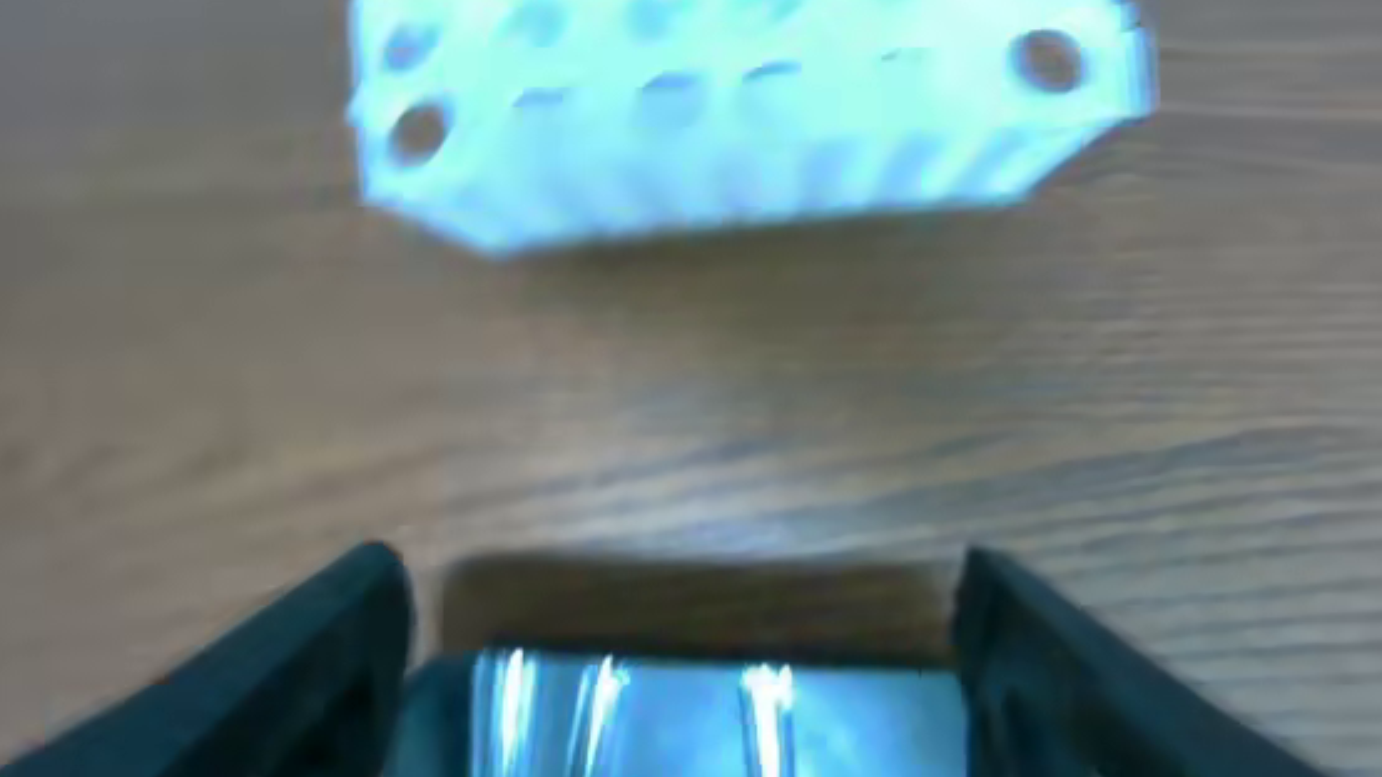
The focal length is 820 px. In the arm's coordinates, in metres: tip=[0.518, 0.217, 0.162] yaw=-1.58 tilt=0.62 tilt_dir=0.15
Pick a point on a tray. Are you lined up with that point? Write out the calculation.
Tray: at (688, 725)
Where the gripper would land, going straight down: (740, 500)
Error right in the picture: about -0.015 m
Error up in the picture: about -0.073 m
Picture right, in the arm's axes = (cos(yaw), sin(yaw)) = (cos(-1.58), sin(-1.58)) = (-0.009, -1.000)
Picture up, in the arm's axes = (-sin(yaw), cos(yaw)) = (1.000, -0.009)
Move = error right * picture right + error up * picture up = -0.015 * (-0.009, -1.000) + (-0.073) * (1.000, -0.009) = (-0.073, 0.016) m
Goal = tip + move = (0.518, 0.217) + (-0.073, 0.016) = (0.445, 0.233) m
Length of the move = sqrt((-0.073)^2 + 0.016^2) = 0.075 m
Lined up (within 0.02 m)? 0.075 >= 0.02, so no
